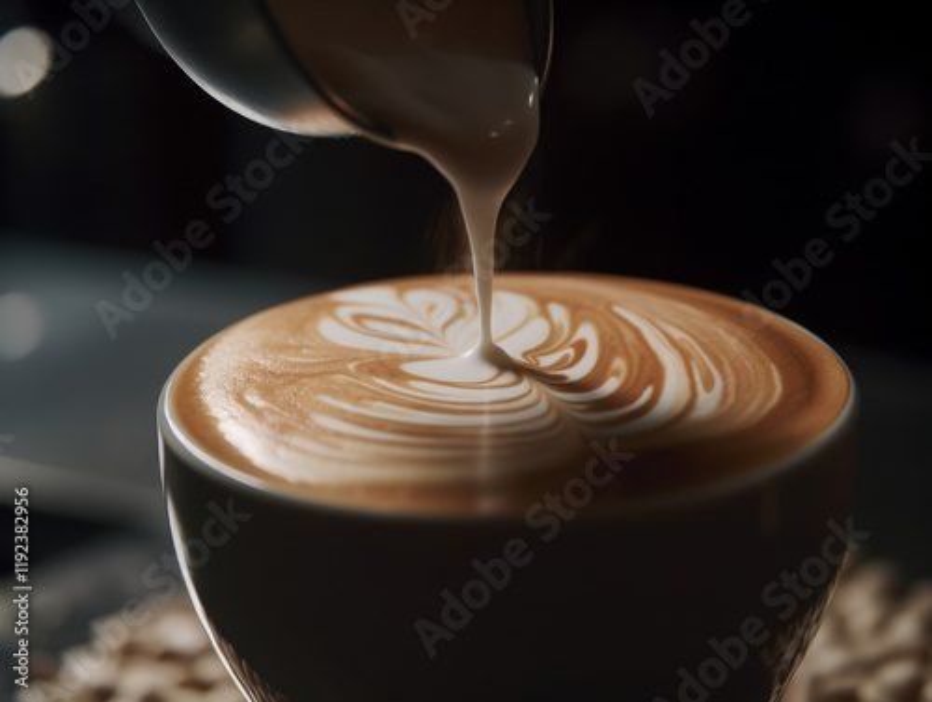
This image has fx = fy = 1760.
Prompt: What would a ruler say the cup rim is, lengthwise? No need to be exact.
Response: Roughly 10 centimetres.

